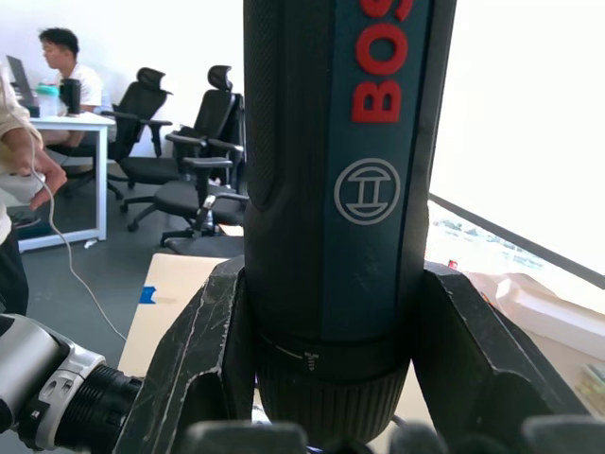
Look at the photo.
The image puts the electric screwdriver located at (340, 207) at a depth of 0.06 m.
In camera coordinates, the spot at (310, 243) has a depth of 0.07 m.
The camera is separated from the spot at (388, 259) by 0.07 m.
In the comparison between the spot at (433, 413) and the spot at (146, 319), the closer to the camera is the spot at (433, 413).
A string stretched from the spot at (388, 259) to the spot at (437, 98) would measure 0.03 m.
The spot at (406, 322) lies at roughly 0.08 m from the camera.
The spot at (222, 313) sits 0.07 m from the camera.
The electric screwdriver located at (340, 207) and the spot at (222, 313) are 0.03 m apart.
